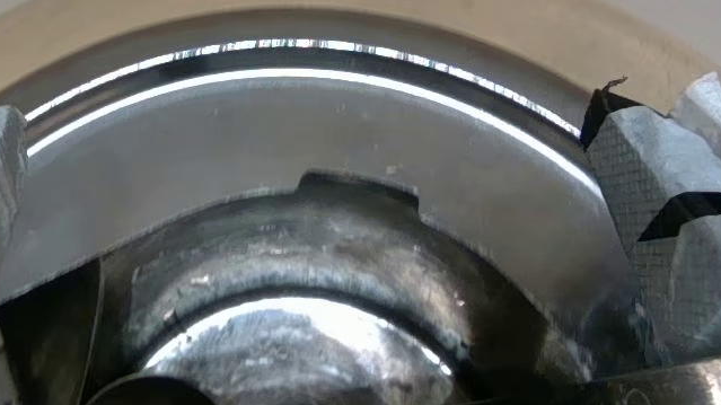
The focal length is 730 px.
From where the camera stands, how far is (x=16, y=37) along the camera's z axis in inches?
6.90

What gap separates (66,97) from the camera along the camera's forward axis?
6.65 inches

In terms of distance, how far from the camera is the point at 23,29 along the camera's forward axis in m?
0.18

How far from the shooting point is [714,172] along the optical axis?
10.5 centimetres

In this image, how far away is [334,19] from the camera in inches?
7.19

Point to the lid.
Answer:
(287, 132)

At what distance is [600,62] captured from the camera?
0.18 meters

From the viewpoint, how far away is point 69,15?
0.18 m

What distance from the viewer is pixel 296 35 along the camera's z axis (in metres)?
0.18
